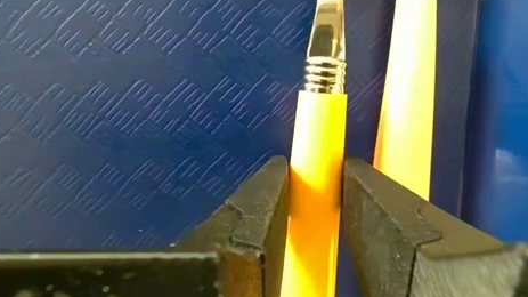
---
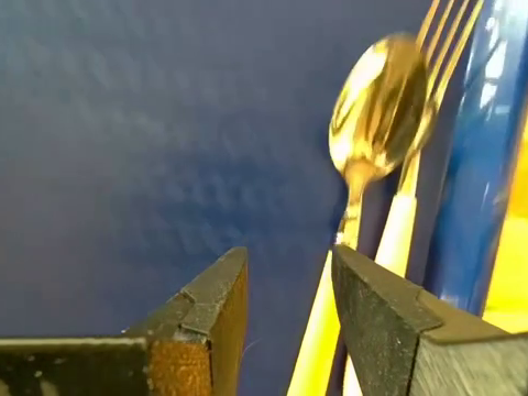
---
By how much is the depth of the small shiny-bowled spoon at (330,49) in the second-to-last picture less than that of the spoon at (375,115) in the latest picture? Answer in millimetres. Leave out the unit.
58
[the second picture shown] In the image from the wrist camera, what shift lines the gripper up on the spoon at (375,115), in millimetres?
41 to the right and 34 up
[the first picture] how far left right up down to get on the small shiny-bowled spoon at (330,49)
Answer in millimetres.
3 to the right and 35 up
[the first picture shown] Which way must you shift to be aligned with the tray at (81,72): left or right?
left
